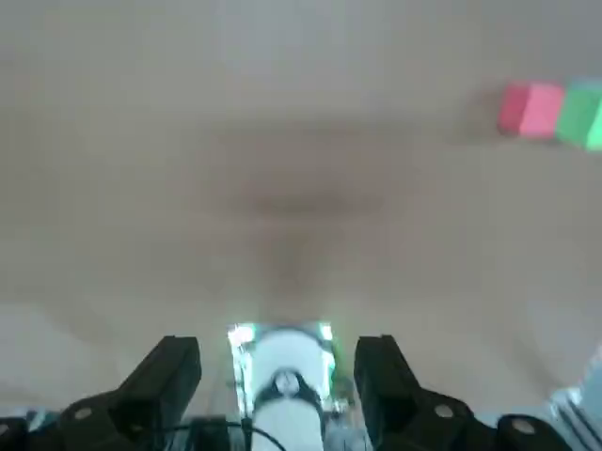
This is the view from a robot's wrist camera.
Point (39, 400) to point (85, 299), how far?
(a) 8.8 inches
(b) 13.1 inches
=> b
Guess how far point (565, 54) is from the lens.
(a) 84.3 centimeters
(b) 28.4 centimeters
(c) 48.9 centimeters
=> c
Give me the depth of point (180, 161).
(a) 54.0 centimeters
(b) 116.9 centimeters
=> a
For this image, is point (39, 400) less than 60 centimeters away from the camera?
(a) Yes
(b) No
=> b
